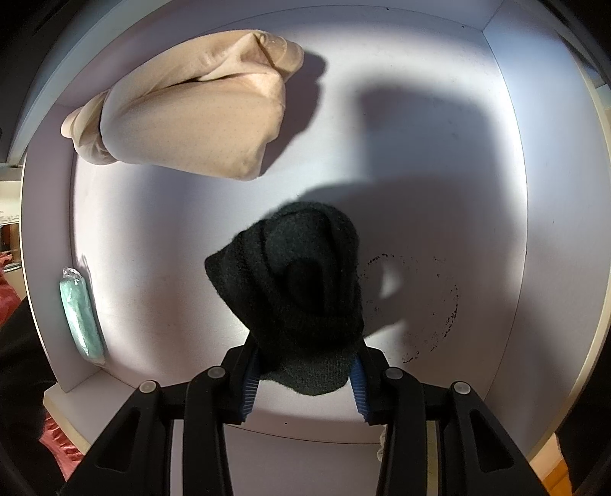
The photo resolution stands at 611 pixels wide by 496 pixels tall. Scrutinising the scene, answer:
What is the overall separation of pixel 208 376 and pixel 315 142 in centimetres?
11.3

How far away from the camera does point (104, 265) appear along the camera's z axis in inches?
5.80

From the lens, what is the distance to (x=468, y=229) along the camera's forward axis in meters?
0.107

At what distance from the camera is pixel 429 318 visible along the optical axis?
0.121 meters

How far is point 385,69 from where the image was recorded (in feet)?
0.304

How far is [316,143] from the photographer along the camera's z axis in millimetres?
107

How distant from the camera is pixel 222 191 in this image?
0.119 metres

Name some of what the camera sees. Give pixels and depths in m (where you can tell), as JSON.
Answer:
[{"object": "black knitted sock", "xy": [301, 293], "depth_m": 0.087}, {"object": "beige rolled garment", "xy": [190, 114]}, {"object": "mint-green packet", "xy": [81, 316]}]

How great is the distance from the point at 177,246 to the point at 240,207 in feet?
0.164

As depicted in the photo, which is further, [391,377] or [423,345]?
[423,345]

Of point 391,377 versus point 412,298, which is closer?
point 391,377

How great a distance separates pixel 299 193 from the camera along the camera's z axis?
0.114 metres

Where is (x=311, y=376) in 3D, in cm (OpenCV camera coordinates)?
(0.3, 4.6, 8.9)

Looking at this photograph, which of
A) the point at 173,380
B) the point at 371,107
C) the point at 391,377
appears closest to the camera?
the point at 391,377

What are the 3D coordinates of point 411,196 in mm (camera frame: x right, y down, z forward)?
(55, -35, 108)

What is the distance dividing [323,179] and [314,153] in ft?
0.047

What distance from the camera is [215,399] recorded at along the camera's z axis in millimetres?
61

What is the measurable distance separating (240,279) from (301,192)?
0.179ft
